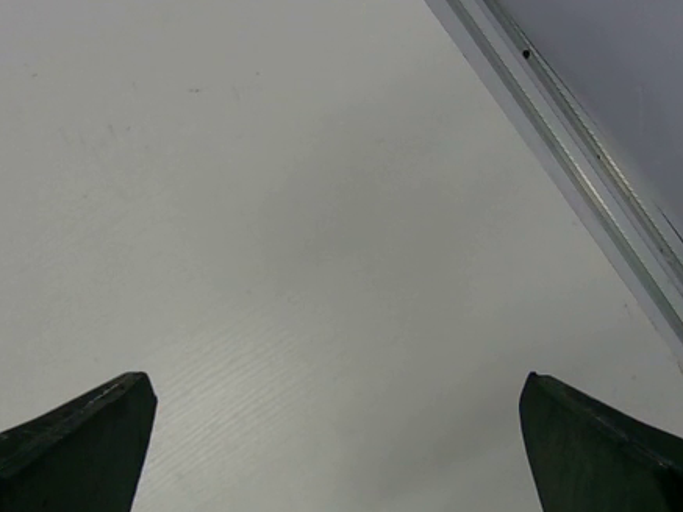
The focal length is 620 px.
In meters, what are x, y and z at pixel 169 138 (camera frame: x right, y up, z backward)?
(-0.122, 0.083, -0.442)

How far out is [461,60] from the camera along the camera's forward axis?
0.453 meters

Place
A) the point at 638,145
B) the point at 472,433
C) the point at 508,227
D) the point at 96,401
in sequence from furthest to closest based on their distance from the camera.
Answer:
the point at 638,145
the point at 508,227
the point at 472,433
the point at 96,401

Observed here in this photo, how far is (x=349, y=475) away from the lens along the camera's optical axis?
1.265ft

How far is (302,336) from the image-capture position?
0.407 meters

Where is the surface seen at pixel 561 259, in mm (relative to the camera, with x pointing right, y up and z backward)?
(148, -3, -417)

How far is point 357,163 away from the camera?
17.14 inches

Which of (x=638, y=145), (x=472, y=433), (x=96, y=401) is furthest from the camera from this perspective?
(x=638, y=145)

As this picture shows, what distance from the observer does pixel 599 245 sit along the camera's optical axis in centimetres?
42.0

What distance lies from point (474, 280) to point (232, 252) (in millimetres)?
165

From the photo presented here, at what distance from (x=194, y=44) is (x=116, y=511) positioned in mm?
400

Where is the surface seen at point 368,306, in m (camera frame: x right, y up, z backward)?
(0.018, -0.034, -0.411)

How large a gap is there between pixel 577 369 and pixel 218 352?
0.237m

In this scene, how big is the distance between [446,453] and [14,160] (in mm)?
363

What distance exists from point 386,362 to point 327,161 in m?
0.146

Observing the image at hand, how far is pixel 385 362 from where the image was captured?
1.319ft

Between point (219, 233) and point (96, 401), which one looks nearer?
point (96, 401)

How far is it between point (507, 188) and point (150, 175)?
0.815 feet

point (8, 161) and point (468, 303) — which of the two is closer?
point (468, 303)

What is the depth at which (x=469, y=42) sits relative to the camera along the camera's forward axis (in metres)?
0.472

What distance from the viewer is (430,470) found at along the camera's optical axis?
1.264 ft

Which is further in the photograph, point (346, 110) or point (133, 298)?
point (346, 110)

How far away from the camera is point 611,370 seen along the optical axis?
1.307ft
